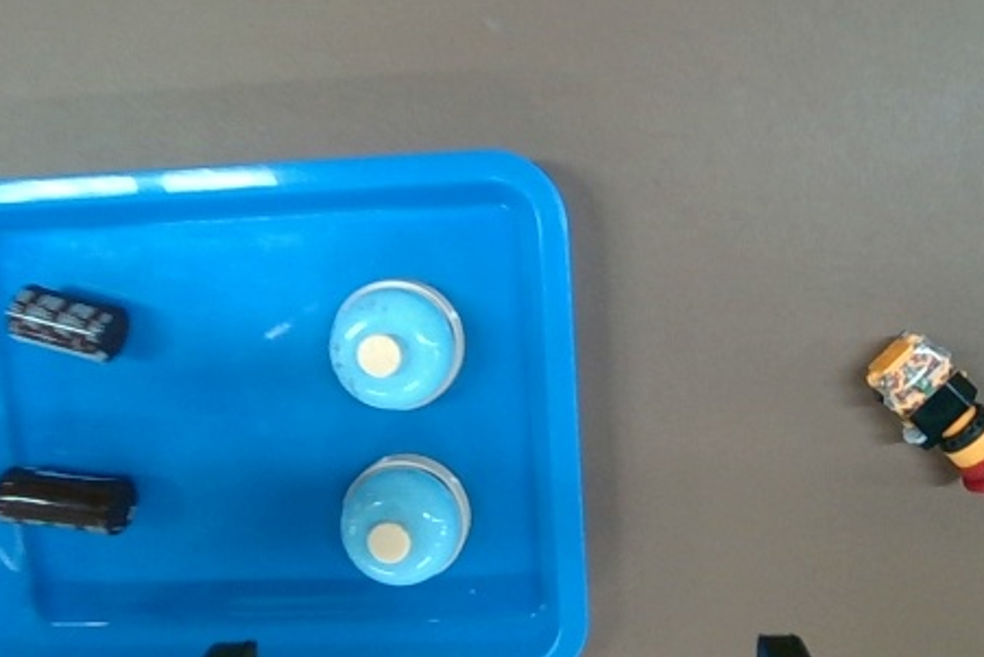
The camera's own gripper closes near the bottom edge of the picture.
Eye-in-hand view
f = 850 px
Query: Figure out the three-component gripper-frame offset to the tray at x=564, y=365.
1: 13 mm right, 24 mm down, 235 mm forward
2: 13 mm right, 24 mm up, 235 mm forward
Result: 2: 13 mm right, 24 mm up, 235 mm forward
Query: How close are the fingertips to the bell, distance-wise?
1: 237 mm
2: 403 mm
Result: 1: 237 mm
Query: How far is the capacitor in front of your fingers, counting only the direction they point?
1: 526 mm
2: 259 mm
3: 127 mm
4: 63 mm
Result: 2: 259 mm
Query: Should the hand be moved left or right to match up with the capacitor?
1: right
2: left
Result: 2: left
